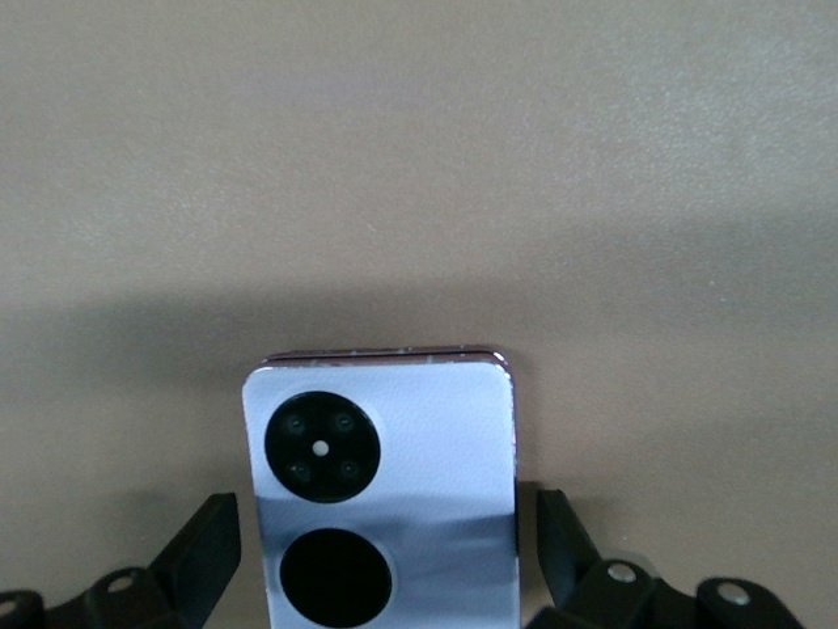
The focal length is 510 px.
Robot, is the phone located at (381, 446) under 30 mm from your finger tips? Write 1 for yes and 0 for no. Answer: 0
